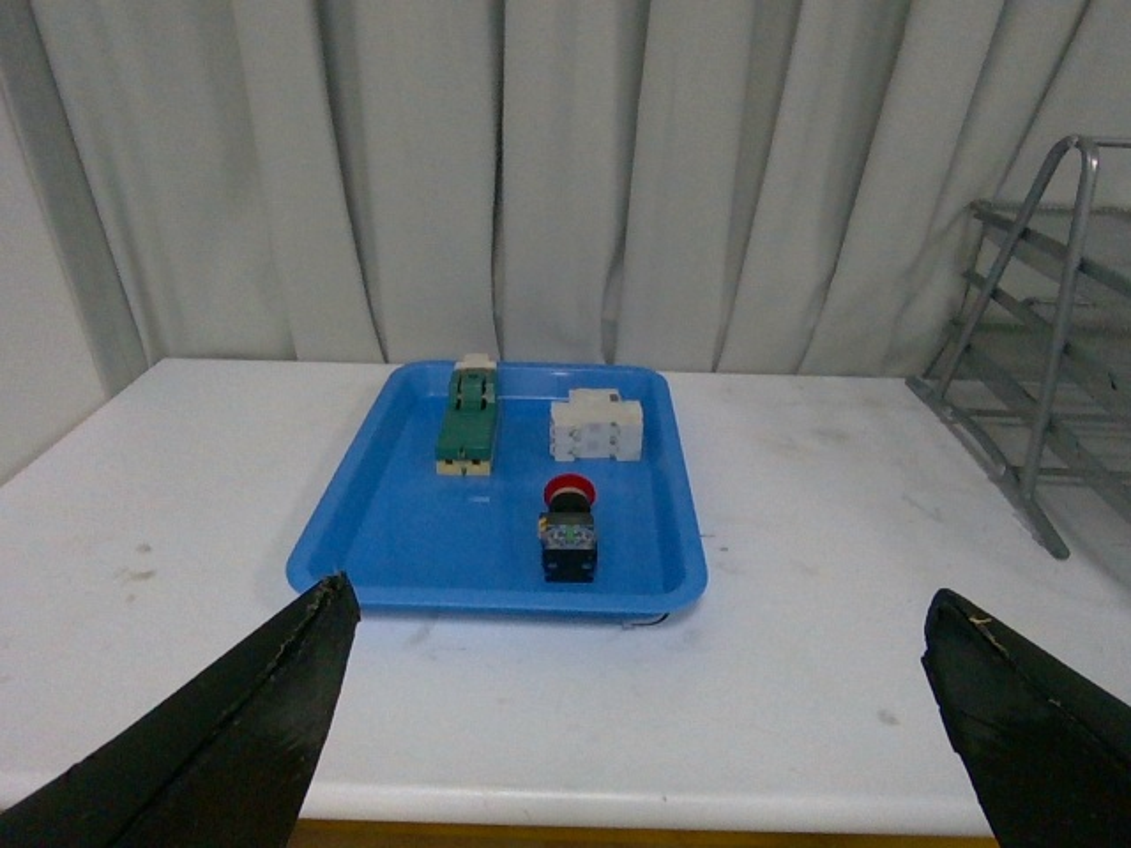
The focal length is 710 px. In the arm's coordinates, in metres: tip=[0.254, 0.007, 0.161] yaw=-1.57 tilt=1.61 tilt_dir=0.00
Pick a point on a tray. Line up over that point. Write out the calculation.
Tray: pixel (407, 532)
Spot straight below the gripper: below the image
Error right in the image: about -0.115 m
Error up in the image: about 0.338 m
Image right, in the arm's axes = (cos(yaw), sin(yaw)) = (cos(-1.57), sin(-1.57)) = (0.001, -1.000)
Image up, in the arm's axes = (-sin(yaw), cos(yaw)) = (1.000, 0.001)
Move = error right * image right + error up * image up = -0.115 * (0.001, -1.000) + 0.338 * (1.000, 0.001) = (0.338, 0.115) m
Target = tip + move = (0.254, 0.007) + (0.338, 0.115) = (0.592, 0.122) m
Distance to move = sqrt(0.338^2 + 0.115^2) = 0.357 m
Already lined up (within 0.02 m)? 0.357 >= 0.02, so no
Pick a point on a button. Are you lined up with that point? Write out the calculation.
Button: pixel (569, 525)
Spot straight below the gripper: below the image
Error right in the image: about 0.001 m
Error up in the image: about 0.308 m
Image right, in the arm's axes = (cos(yaw), sin(yaw)) = (cos(-1.57), sin(-1.57)) = (0.001, -1.000)
Image up, in the arm's axes = (-sin(yaw), cos(yaw)) = (1.000, 0.001)
Move = error right * image right + error up * image up = 0.001 * (0.001, -1.000) + 0.308 * (1.000, 0.001) = (0.308, -0.001) m
Target = tip + move = (0.254, 0.007) + (0.308, -0.001) = (0.562, 0.006) m
Distance to move = sqrt(0.308^2 + (-0.001)^2) = 0.308 m
Lined up (within 0.02 m)? 0.308 >= 0.02, so no
